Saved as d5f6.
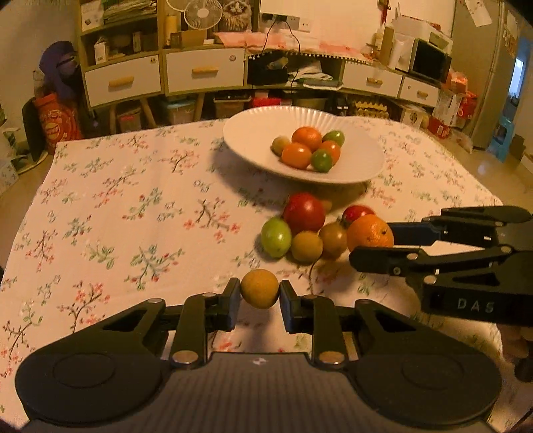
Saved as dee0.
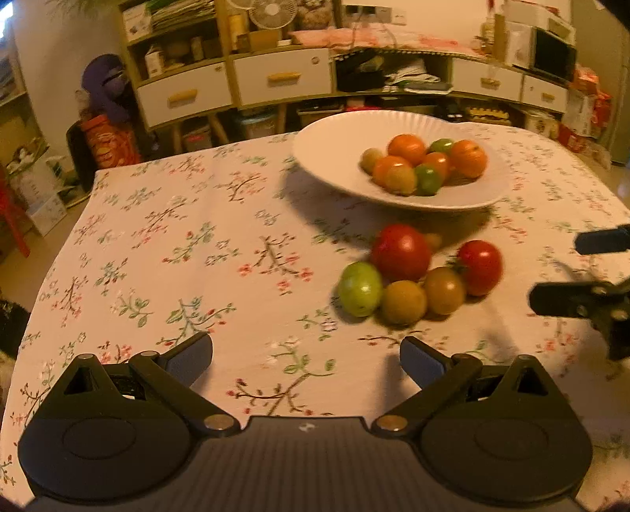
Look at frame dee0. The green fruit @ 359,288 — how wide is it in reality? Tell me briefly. Roughly 0.028 m.
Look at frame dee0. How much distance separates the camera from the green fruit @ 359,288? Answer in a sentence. The depth is 0.167 m.
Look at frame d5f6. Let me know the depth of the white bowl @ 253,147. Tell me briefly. Roughly 0.298 m from the viewpoint.
